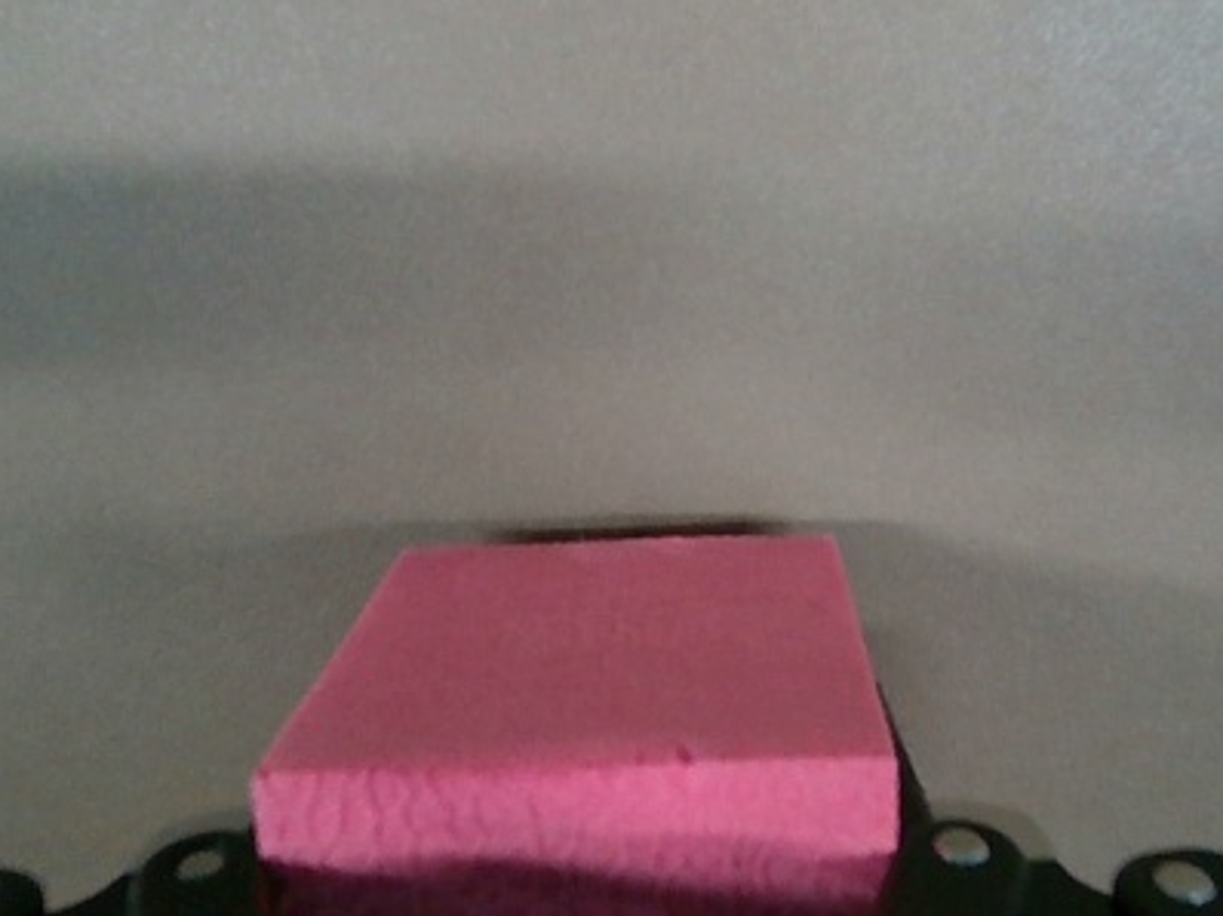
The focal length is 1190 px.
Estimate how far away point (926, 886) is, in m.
0.106
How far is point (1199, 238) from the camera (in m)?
0.172
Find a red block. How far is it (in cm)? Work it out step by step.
Position in the image: (579, 788)
Opposite edges: (256, 780), (895, 780)
Size in the image = 895 − 256 = 639 px
Actual size ≈ 6.0 cm
Distance from the camera = focal length × actual size / size in the image = 1190 × 6.0 / 639 = 11.2 cm
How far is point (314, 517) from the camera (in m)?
0.182
